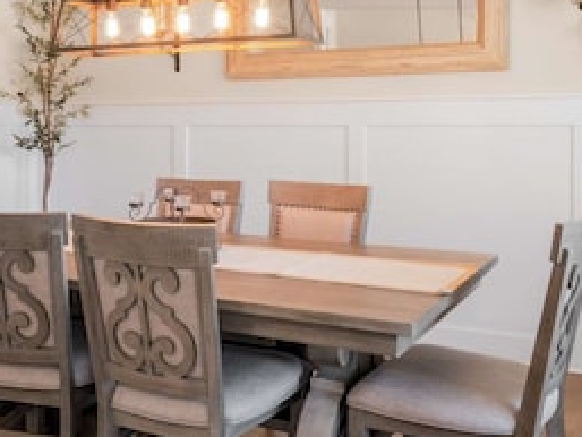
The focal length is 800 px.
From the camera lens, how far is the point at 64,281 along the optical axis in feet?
7.44

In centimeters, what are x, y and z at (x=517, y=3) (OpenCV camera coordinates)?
(109, -105, 385)

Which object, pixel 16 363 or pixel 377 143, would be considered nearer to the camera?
pixel 16 363

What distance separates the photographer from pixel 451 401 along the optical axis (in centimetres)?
219

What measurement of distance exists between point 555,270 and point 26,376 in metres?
1.53

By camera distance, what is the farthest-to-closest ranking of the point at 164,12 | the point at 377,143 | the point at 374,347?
the point at 377,143 → the point at 164,12 → the point at 374,347

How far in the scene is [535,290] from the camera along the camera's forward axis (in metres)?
4.01

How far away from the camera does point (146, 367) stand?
2.17 meters

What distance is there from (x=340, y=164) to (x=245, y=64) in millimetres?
815

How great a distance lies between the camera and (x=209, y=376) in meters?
2.09

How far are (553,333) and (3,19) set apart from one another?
4109mm

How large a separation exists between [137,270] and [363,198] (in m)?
1.36

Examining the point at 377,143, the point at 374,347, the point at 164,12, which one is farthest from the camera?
the point at 377,143

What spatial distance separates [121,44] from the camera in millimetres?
2890

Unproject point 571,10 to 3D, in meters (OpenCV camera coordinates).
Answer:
(1.31, -0.98, 3.75)

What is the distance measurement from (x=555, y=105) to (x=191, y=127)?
6.71 ft

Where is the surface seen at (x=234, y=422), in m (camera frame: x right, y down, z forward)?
(-0.15, 0.53, 2.18)

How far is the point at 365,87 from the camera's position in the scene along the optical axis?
424 cm

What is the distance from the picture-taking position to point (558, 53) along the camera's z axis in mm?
3808

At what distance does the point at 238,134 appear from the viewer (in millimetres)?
4578

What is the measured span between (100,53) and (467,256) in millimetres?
1523

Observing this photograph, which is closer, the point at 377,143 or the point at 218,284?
the point at 218,284

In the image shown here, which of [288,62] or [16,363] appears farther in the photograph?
[288,62]
